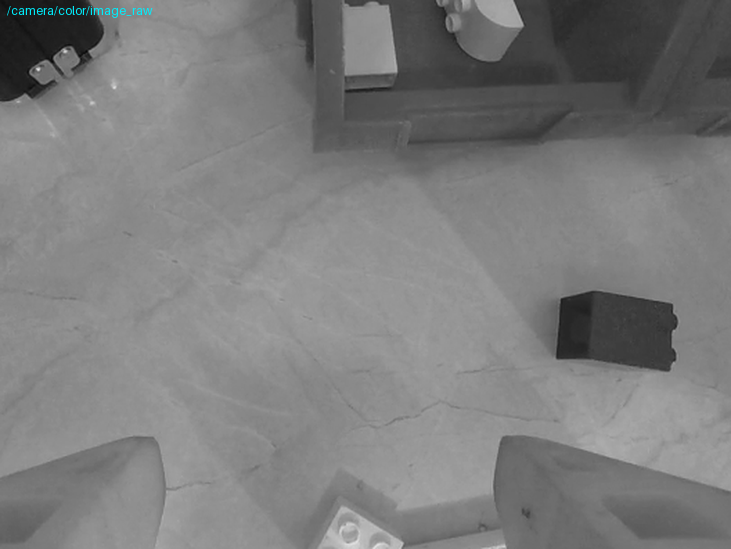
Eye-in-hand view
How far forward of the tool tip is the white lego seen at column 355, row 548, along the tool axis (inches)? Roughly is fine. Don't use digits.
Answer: three inches
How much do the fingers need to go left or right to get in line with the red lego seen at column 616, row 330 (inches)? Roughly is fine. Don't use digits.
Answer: right by five inches
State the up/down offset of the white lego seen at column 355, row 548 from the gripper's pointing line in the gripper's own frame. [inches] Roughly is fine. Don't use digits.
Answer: down by six inches
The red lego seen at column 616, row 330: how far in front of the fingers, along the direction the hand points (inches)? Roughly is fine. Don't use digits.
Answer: five inches
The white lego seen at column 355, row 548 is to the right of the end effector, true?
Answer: yes
